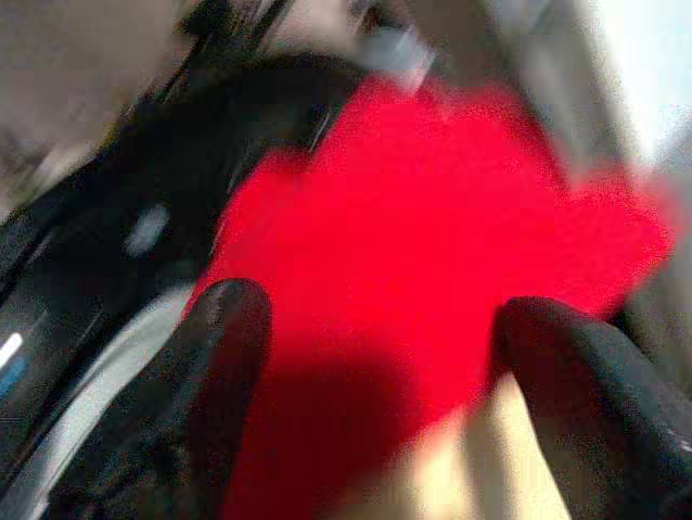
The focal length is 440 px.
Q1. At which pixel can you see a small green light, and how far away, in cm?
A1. I can't see the small green light here.

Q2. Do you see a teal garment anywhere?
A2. no

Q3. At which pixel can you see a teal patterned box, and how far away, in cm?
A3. This image doesn't seem to have a teal patterned box in it.

Q4. Where along the depth axis is the red garment at <432, 218>, counting from the camera?
A4. 11.8 centimeters

